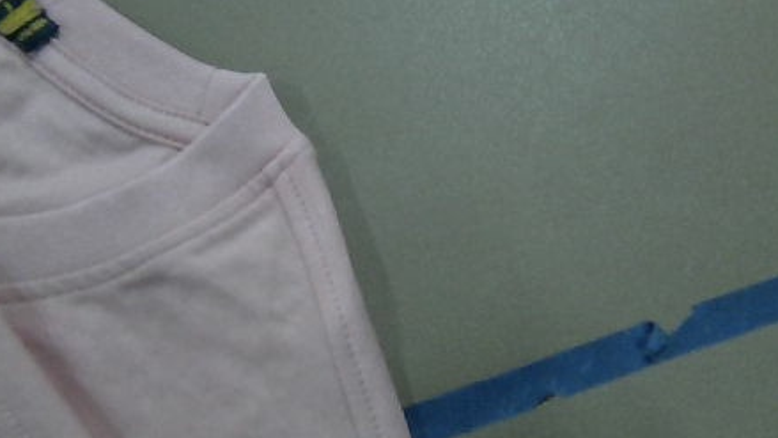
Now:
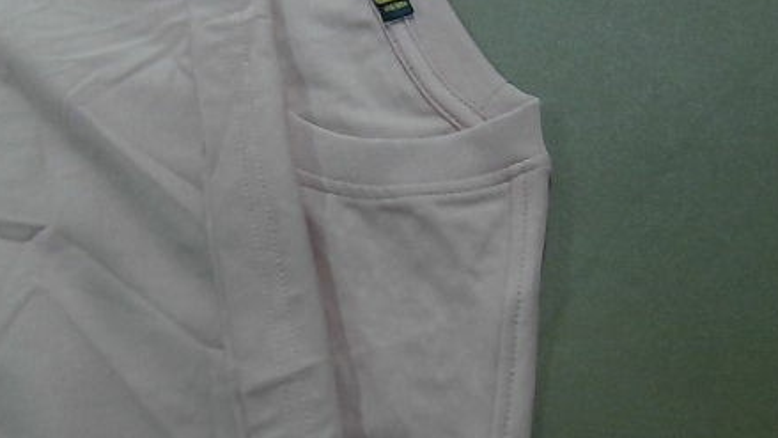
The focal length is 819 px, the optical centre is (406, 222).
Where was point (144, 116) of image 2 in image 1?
out of view
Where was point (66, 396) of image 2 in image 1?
out of view
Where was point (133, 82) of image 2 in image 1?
out of view
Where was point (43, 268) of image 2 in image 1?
out of view
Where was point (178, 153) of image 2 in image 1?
out of view
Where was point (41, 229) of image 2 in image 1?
out of view
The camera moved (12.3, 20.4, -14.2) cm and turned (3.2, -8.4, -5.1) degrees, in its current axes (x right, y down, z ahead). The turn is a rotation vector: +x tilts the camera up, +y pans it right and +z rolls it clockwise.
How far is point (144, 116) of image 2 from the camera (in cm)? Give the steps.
Match in image 1: out of view, so can't triangulate
Depth ~ 28.7 cm
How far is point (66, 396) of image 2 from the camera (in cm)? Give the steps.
Match in image 1: out of view, so can't triangulate
Depth ~ 26.1 cm
